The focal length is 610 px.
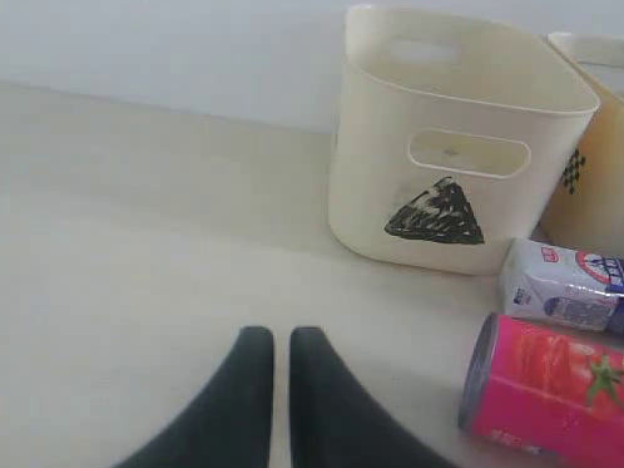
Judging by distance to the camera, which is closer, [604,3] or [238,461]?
[238,461]

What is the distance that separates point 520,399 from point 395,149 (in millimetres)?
181

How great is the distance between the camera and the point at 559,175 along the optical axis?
1.449ft

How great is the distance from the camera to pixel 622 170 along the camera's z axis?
1.477 feet

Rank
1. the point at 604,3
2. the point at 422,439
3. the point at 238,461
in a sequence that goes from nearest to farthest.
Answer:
the point at 238,461, the point at 422,439, the point at 604,3

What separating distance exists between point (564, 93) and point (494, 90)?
0.12 meters

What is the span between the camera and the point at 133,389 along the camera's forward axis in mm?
335

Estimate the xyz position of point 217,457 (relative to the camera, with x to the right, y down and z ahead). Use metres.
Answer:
(-0.011, 0.025, 0.070)

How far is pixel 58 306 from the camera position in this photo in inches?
14.95

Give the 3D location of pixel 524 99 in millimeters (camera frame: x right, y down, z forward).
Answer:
(184, -117, 546)

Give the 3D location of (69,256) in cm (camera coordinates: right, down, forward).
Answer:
(-16.8, 1.6, 42.3)

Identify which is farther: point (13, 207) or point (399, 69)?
point (399, 69)

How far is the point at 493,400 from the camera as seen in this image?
1.003 ft

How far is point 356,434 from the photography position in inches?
2.98

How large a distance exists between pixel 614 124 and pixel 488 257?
0.13 metres

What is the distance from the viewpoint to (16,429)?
0.30 metres

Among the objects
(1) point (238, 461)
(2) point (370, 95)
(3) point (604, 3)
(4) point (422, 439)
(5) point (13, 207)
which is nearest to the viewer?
(1) point (238, 461)

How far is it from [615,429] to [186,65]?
518mm

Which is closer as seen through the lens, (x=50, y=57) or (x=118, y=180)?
(x=118, y=180)

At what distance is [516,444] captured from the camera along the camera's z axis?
321 mm

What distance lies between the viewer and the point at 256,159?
23.46 inches

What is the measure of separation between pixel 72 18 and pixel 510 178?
46.5 cm

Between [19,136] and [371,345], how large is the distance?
38.6 cm
